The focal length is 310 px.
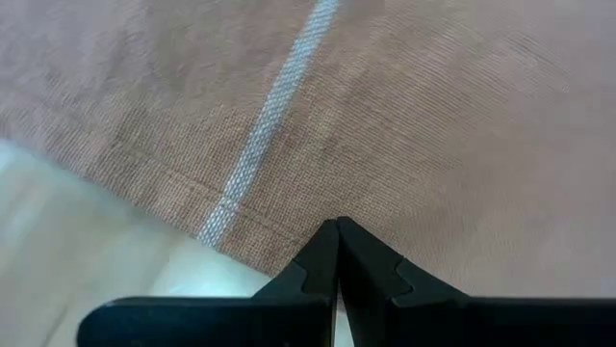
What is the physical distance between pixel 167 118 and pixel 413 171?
0.287ft

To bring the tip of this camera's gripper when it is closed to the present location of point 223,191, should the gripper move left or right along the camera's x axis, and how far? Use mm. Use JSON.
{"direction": "left", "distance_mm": 40}

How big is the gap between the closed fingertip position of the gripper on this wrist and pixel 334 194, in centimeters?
1.3

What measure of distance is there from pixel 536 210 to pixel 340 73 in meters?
0.09

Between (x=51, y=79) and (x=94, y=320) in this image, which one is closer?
(x=94, y=320)

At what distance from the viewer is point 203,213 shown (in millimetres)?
106

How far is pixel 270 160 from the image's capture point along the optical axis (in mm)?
107

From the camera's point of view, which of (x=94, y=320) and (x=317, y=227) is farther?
(x=317, y=227)

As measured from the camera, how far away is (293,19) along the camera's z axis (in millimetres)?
104

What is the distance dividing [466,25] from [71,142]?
14.1cm

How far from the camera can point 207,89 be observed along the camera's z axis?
10.7 cm

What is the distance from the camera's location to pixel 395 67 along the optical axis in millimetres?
107

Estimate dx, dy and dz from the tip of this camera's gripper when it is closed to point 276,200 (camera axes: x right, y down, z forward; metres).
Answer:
(-0.022, -0.011, -0.001)

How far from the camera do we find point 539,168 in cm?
11.2

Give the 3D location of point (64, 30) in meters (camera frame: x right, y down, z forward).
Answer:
(-0.084, -0.049, 0.104)

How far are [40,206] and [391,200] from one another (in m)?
0.12

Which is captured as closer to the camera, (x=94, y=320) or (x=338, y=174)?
(x=94, y=320)

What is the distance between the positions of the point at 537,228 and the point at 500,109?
1.81 inches

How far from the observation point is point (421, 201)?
111mm

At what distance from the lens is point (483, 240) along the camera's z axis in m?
0.11

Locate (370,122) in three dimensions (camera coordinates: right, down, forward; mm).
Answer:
(21, -19, 109)

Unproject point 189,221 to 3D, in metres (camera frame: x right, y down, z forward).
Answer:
(-0.041, 0.015, 0.106)

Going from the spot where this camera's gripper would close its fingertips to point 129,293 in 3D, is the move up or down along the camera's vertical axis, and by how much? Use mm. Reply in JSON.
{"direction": "down", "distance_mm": 24}

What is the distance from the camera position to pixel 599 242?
0.11 meters

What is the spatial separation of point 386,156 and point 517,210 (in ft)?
0.17
